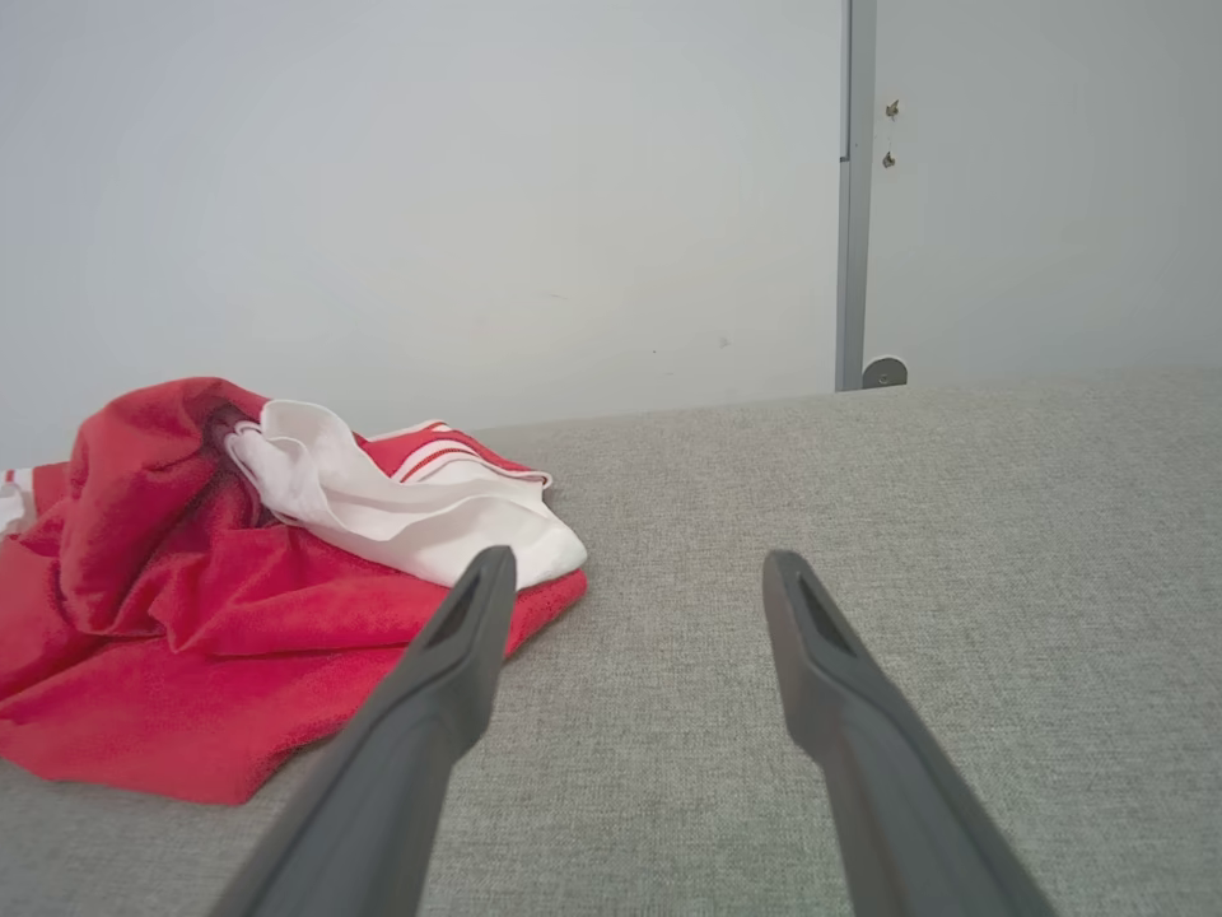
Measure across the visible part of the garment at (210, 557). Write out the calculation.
Real size ≈ 14.1 cm
Edge pixels: (176, 798), (236, 385)
Apparent size = √((236 − 176)² + (798 − 385)²) = 417 px
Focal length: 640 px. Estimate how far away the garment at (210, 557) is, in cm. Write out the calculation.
Distance from the camera = focal length × real size ÷ apparent size = 640 × 14.1 ÷ 417 = 21.6 cm
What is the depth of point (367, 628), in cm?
21.7
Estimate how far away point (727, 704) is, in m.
0.190
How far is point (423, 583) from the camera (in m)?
0.226
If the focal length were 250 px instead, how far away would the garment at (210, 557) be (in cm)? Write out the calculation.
Distance from the camera = focal length × real size ÷ apparent size = 250 × 14.1 ÷ 417 = 8.5 cm
